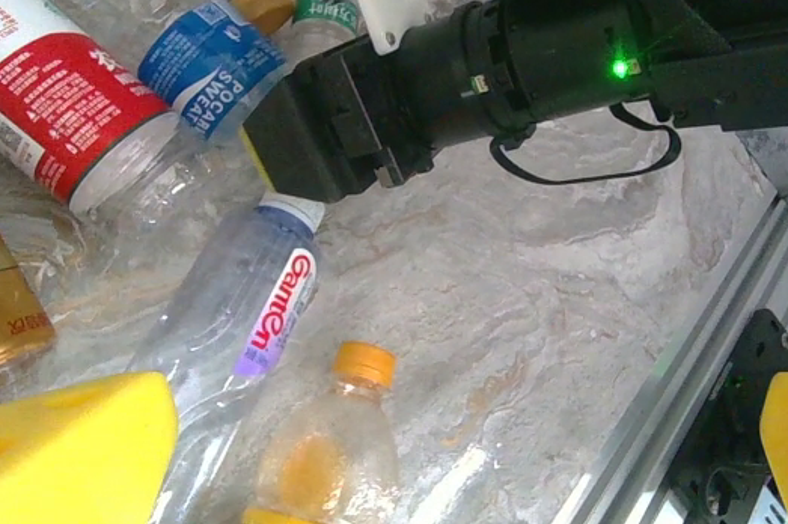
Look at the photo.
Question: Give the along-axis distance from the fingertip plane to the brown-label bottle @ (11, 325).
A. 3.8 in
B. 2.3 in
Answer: A. 3.8 in

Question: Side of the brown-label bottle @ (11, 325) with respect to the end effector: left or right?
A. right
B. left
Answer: B. left

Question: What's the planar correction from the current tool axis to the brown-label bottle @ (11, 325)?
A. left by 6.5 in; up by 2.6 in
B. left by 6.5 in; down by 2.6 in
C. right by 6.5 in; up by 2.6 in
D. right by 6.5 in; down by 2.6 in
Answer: B. left by 6.5 in; down by 2.6 in

